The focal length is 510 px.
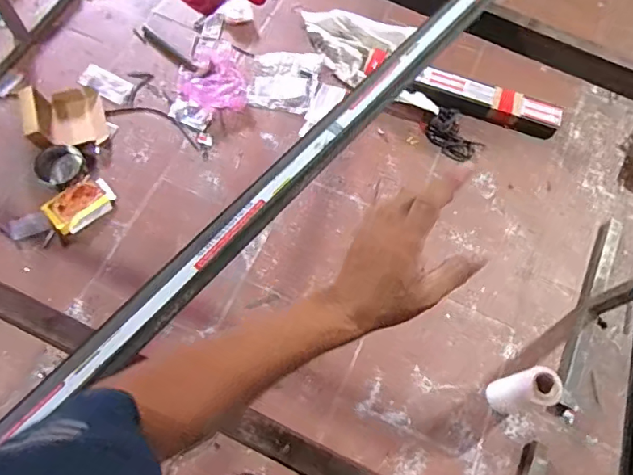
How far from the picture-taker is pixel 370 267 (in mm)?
438

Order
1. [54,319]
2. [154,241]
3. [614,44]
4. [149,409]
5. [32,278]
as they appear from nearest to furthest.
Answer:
[149,409] < [54,319] < [32,278] < [154,241] < [614,44]

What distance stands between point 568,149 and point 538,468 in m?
1.051

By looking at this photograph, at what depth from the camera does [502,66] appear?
1.916 metres

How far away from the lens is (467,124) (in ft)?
5.794

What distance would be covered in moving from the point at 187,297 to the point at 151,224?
3.322ft

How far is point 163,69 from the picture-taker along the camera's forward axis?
5.793 feet

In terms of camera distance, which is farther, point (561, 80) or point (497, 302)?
point (561, 80)

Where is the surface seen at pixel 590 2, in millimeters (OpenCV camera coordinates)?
(1121, -960, 2101)

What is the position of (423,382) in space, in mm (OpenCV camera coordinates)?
(302, 410, 1440)

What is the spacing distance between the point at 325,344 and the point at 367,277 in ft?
0.232

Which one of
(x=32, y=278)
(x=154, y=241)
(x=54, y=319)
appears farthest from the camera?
(x=154, y=241)

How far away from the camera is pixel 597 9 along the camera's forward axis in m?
2.100

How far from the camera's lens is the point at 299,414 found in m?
1.340

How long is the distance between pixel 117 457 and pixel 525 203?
1.632 meters

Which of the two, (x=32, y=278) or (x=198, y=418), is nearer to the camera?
(x=198, y=418)

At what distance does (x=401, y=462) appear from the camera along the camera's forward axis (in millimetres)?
1353

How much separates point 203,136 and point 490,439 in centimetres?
127.0

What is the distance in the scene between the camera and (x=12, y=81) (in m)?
1.654

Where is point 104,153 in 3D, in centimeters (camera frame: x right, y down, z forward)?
(-68.2, -26.9, 160.9)

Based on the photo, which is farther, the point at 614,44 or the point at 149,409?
the point at 614,44

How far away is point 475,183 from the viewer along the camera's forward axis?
171.3 cm

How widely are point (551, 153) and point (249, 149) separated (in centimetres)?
104.4
